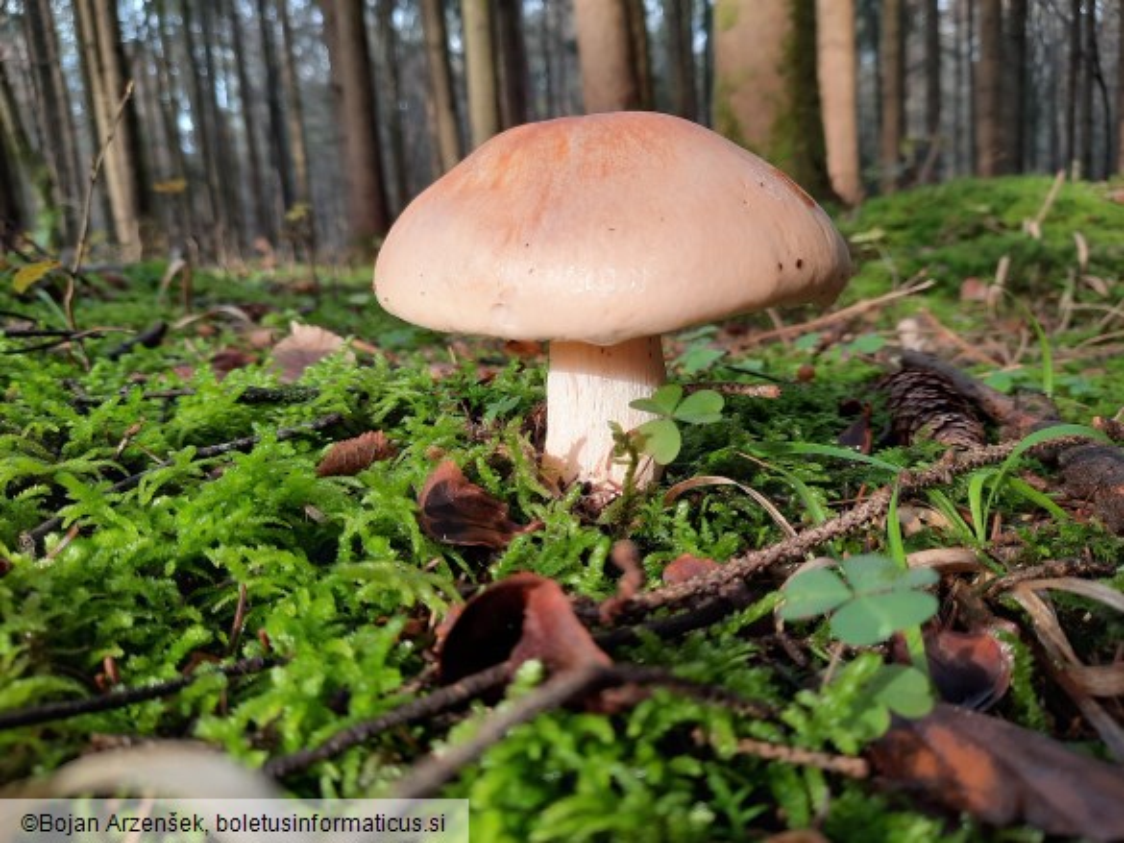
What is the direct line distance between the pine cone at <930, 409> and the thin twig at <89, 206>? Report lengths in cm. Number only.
29.4

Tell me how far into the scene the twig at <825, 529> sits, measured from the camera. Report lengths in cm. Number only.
19.7

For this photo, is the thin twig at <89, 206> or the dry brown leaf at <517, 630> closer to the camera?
dry brown leaf

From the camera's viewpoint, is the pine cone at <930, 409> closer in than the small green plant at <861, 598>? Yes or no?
No

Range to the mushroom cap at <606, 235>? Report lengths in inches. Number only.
7.8

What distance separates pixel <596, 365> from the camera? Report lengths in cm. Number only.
24.3

